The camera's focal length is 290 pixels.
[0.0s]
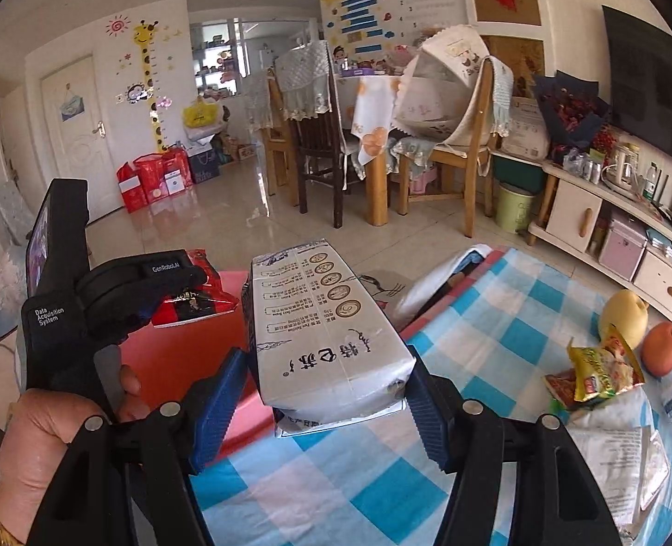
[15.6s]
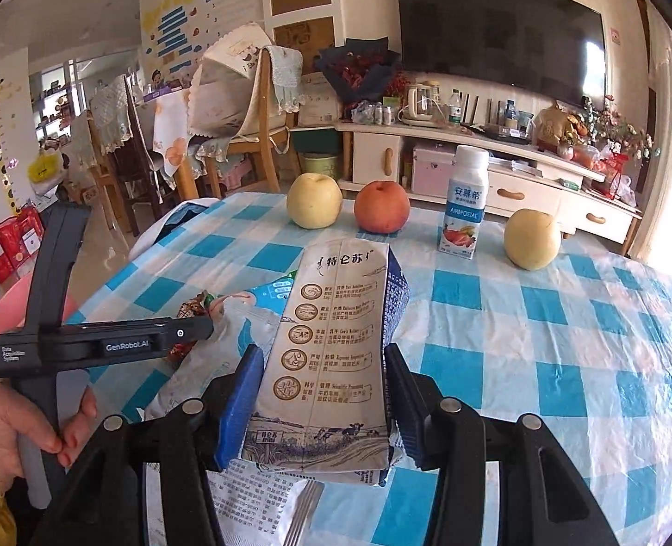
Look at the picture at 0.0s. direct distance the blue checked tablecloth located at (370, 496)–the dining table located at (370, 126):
129.2 centimeters
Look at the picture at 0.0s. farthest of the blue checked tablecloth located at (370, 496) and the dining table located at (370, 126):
the dining table
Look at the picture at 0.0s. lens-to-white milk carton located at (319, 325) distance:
10.7 centimeters
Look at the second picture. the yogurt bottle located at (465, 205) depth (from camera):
30.1 centimeters
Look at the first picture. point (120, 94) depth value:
182.3 centimeters
